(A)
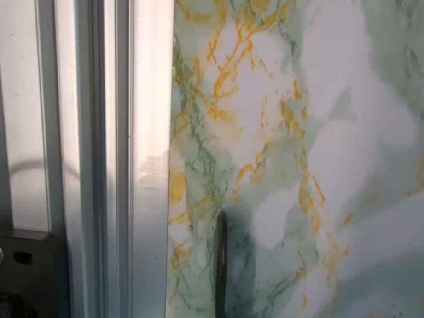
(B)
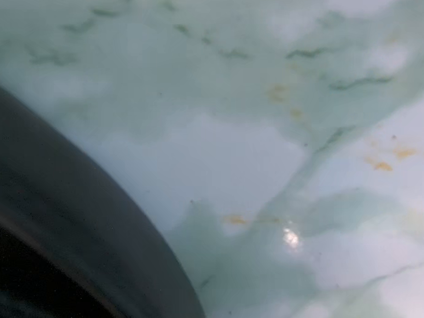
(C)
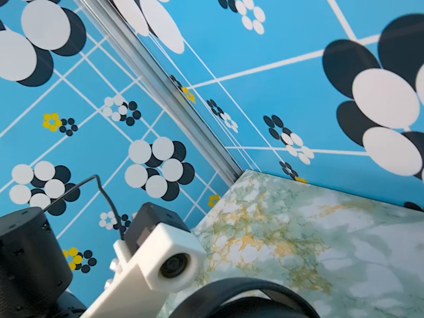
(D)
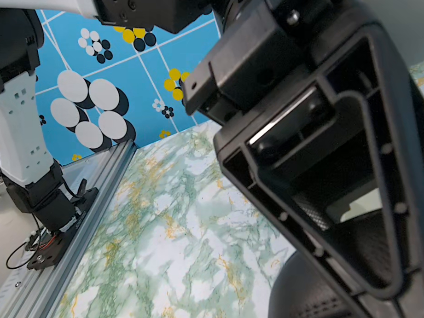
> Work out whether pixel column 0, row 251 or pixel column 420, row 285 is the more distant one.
Looks like pixel column 0, row 251.
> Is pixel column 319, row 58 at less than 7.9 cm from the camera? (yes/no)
No
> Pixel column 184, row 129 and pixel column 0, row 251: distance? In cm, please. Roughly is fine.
50 cm or so.
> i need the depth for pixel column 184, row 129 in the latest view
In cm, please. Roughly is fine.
I'd say 84 cm.
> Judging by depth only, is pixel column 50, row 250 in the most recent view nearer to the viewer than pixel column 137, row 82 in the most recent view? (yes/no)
Yes
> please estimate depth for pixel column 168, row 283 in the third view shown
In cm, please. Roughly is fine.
The depth is 17 cm.
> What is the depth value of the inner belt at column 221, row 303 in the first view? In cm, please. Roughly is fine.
The camera is 14 cm from the inner belt at column 221, row 303 in the first view.
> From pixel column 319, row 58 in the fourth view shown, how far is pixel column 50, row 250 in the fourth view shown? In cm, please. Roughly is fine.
Looks like 54 cm.
